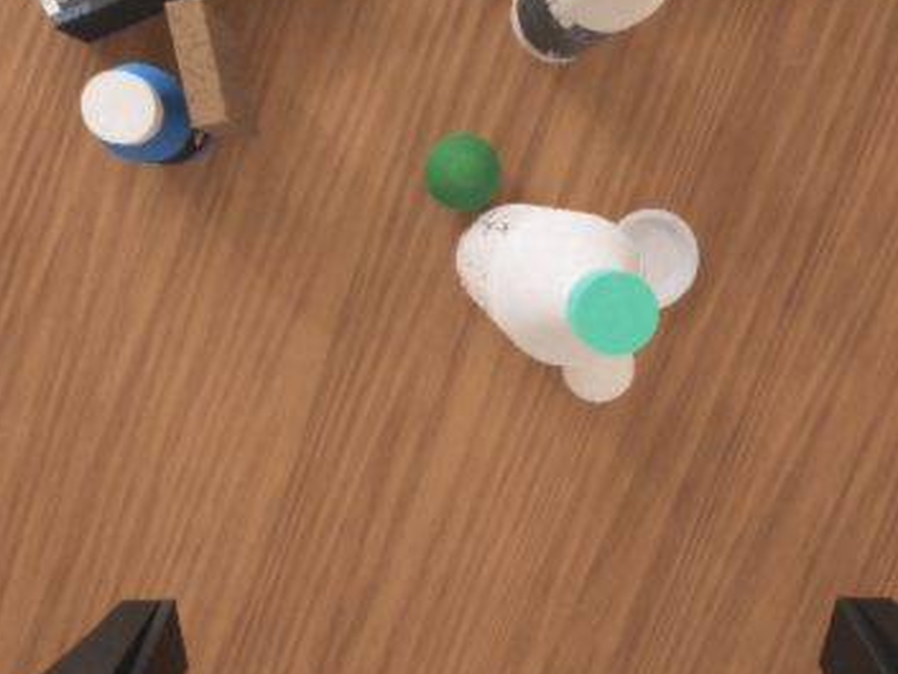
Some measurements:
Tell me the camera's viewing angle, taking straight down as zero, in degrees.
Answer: Approx. 14°.
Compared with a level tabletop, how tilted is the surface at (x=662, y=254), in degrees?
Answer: Approx. 2°.
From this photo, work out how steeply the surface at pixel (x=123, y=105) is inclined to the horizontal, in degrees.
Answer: Approx. 0°.
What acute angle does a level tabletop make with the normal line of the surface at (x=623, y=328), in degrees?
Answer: Approx. 90°.
